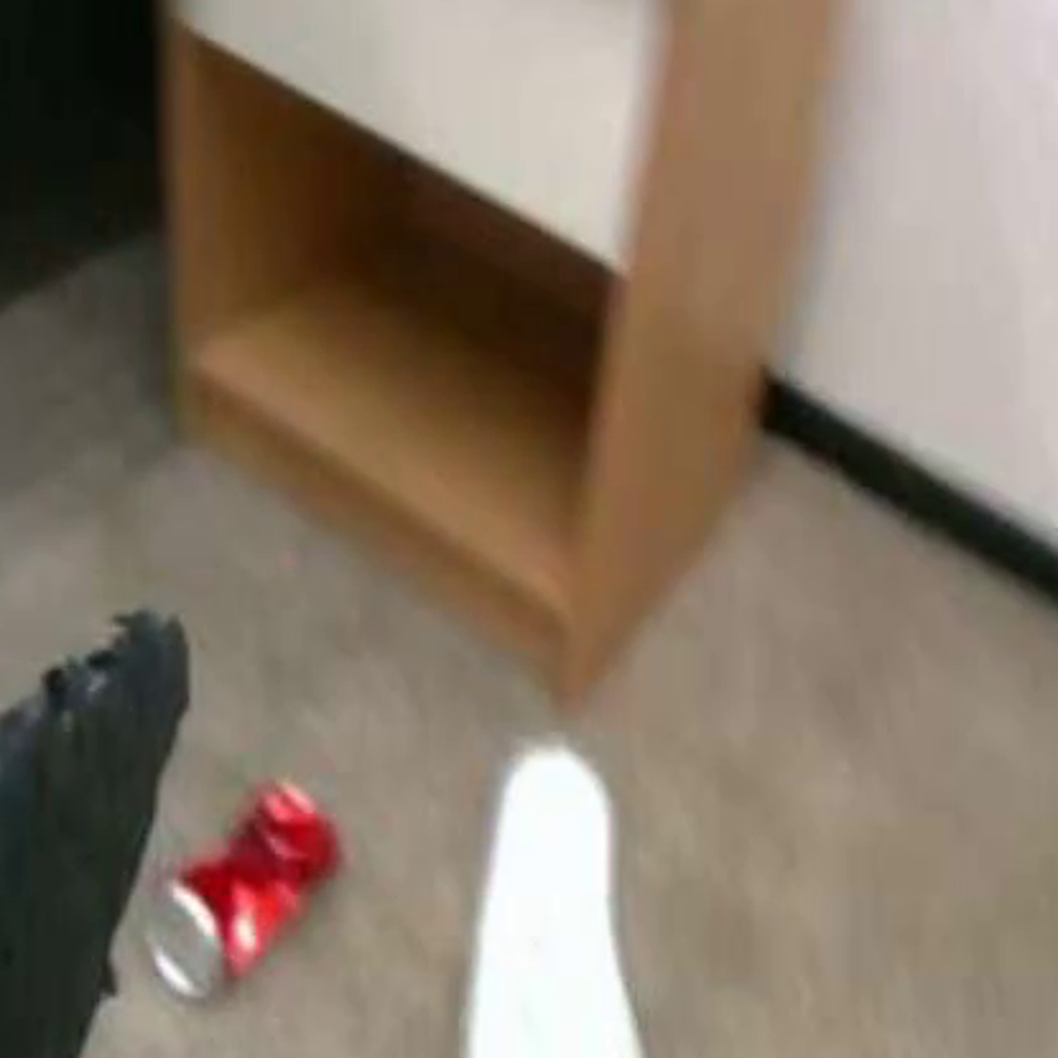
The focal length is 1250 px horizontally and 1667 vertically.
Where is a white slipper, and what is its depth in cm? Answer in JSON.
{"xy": [551, 1043], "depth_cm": 73.4}
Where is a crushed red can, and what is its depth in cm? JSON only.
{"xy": [238, 896], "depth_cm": 75.0}
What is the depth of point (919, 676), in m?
1.06
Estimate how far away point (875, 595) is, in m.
1.12
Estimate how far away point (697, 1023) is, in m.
0.80
